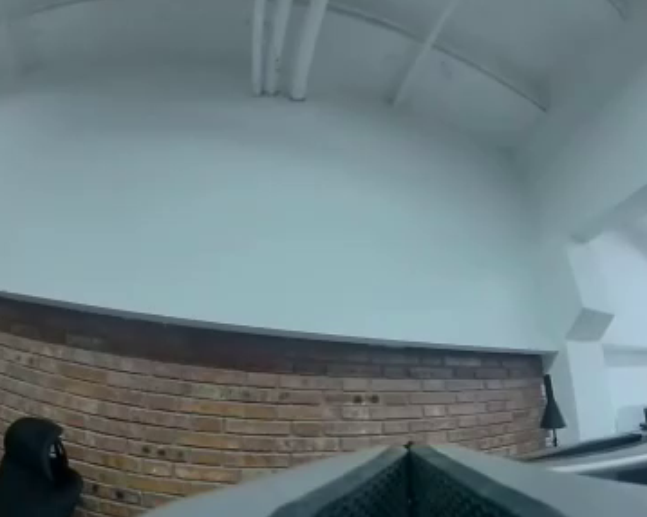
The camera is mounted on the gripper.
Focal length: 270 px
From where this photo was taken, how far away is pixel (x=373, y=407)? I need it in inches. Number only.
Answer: 38.5
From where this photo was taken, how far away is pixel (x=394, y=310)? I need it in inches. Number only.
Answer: 41.8
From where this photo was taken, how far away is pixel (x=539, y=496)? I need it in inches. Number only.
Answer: 1.4
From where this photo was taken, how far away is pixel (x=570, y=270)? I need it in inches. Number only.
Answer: 44.3
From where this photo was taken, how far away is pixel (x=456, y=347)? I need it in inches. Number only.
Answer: 41.5
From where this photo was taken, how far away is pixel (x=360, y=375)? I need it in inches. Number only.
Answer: 40.9
